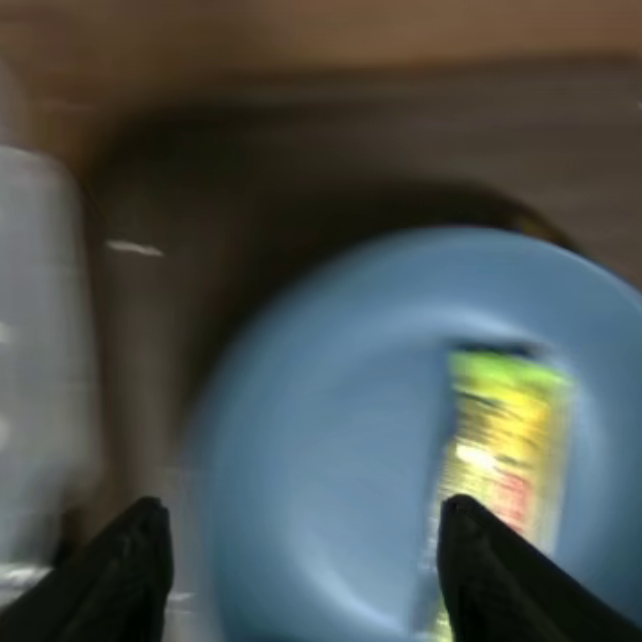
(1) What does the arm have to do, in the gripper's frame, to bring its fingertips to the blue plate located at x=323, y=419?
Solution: 10 millimeters right, 67 millimeters down and 122 millimeters forward
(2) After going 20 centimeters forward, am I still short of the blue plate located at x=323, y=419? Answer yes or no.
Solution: no
